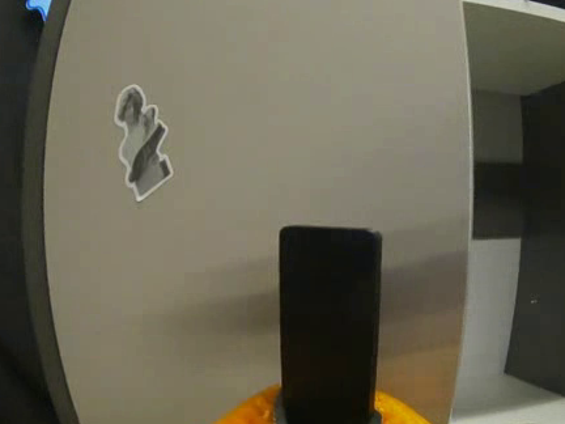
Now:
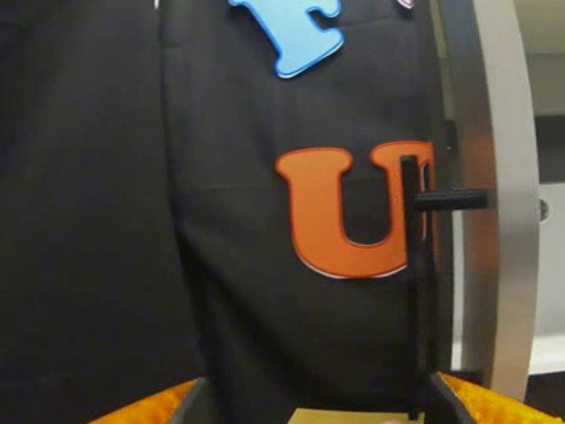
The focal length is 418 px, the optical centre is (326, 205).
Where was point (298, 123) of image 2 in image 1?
hidden
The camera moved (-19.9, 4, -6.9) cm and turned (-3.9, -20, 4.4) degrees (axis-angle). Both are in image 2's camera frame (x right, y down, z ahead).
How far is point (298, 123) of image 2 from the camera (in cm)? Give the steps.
Match in image 1: hidden, so can't triangulate
Depth by eye ≈ 80.4 cm
